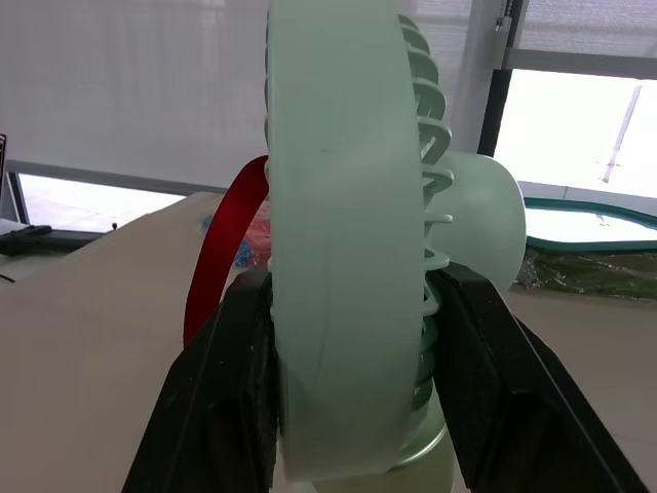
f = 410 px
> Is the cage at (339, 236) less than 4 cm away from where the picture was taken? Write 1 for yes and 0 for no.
0
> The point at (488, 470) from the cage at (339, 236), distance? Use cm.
~4.5 cm
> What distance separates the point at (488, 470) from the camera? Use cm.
Looks like 6.4 cm.
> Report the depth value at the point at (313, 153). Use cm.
It's about 6.3 cm away.
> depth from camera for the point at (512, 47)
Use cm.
63.1 cm or so.
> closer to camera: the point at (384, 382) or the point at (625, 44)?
The point at (384, 382) is nearer.
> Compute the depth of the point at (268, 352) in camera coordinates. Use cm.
6.9 cm.
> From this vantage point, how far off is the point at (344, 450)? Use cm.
Roughly 7.3 cm from the viewpoint.
